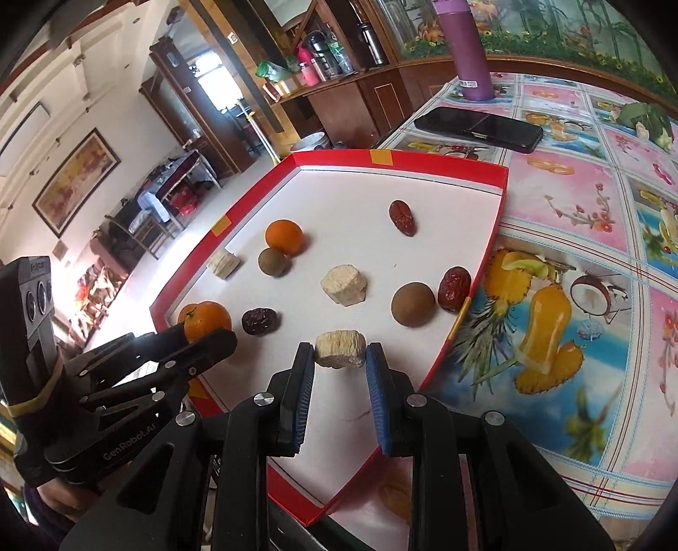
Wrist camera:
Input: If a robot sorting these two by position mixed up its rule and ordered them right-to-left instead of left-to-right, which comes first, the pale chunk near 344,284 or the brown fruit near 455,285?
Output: the brown fruit
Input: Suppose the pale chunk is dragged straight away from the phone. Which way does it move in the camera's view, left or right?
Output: left
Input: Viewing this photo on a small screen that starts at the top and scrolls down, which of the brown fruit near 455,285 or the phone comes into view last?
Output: the brown fruit
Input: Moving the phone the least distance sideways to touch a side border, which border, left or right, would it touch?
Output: right
